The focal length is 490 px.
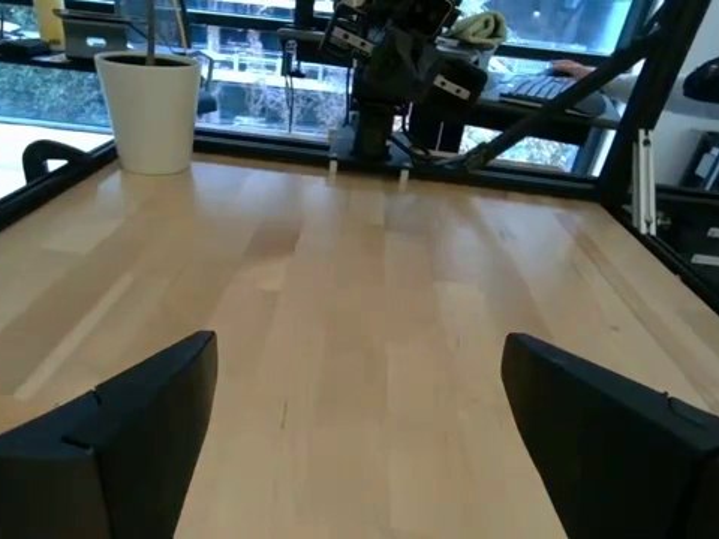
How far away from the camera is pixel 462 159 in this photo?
739mm

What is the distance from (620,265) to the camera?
556 millimetres

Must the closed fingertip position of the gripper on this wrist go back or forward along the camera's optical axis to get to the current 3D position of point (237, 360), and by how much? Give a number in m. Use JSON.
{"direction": "forward", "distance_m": 0.221}

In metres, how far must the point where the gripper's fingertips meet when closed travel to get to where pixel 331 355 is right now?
0.245

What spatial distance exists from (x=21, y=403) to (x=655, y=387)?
43.0 cm

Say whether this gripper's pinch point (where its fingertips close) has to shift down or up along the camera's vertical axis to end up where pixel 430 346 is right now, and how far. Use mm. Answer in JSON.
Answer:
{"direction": "down", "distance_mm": 39}

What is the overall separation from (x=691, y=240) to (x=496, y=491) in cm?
69.7

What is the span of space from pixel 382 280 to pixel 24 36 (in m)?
2.128

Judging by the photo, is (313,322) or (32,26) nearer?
(313,322)

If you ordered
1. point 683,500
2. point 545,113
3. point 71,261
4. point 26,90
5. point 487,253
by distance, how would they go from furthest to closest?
point 26,90
point 545,113
point 487,253
point 71,261
point 683,500

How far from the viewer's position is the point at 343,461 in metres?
0.270

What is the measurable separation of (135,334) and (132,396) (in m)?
0.298

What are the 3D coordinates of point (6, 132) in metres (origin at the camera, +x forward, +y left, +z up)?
(3.226, 2.507, 0.978)

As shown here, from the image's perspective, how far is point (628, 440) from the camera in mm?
72

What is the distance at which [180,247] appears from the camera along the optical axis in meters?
0.458

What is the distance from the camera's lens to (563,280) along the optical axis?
1.659 ft

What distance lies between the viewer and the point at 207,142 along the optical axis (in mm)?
730

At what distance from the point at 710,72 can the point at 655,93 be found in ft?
0.444

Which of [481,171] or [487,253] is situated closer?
[487,253]

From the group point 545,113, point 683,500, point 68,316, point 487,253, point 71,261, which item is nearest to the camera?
point 683,500

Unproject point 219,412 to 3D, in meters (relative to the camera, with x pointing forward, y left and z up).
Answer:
(0.287, 0.085, -0.087)

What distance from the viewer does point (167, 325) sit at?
353 millimetres

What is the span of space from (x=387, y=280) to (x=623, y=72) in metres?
0.494

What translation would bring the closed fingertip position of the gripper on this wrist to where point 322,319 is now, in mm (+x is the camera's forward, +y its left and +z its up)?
(278, 30, -20)

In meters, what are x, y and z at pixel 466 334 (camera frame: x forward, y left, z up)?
(0.398, -0.085, -0.052)

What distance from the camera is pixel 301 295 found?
41.5 cm

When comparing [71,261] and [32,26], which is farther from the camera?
[32,26]
